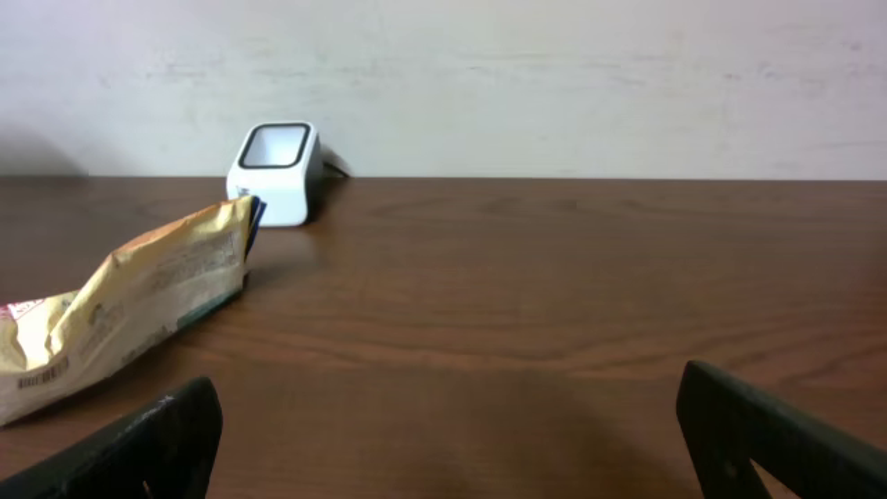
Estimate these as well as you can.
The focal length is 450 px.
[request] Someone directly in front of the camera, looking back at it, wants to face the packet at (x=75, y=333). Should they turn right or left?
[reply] right
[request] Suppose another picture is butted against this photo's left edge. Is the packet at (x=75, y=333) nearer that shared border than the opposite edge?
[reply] yes
